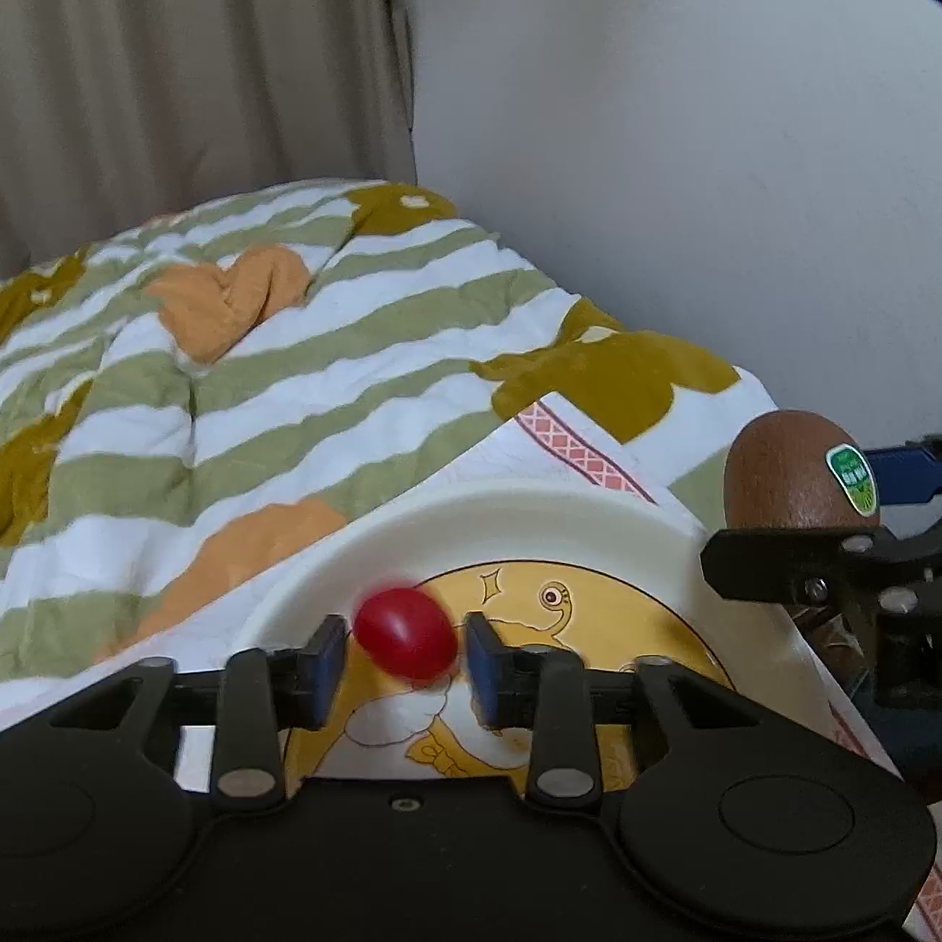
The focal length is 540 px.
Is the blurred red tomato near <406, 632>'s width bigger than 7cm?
nope

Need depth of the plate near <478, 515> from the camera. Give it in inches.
7.5in

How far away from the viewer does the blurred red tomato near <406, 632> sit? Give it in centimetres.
15.0cm

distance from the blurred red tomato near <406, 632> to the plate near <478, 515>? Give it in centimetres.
5.8cm

